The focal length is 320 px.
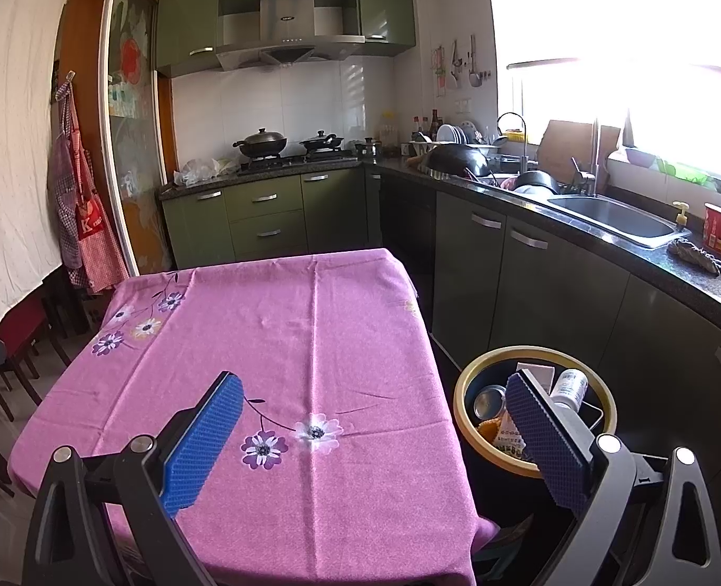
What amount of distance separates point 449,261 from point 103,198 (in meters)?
1.495

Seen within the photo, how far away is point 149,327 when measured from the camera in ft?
1.610

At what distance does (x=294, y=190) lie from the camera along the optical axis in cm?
186.0

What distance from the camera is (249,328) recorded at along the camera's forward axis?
1.561ft

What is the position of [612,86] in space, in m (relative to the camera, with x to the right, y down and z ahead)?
(0.958, -0.787, 0.757)

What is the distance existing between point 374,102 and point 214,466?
2.574 m

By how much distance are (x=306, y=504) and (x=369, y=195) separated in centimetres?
184.5

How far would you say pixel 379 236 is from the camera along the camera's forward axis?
1905mm

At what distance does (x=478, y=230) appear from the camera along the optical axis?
951 millimetres

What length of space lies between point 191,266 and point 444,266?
5.028 ft

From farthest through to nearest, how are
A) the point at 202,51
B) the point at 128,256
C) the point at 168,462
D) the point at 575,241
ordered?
the point at 202,51, the point at 128,256, the point at 575,241, the point at 168,462

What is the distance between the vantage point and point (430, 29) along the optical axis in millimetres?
1630

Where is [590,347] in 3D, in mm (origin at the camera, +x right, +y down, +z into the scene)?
(517, 126, 590)

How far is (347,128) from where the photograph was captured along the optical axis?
7.384 feet

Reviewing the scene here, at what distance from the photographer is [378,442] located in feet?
0.949

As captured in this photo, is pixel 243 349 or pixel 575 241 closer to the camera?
pixel 243 349

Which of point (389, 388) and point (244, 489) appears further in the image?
point (389, 388)
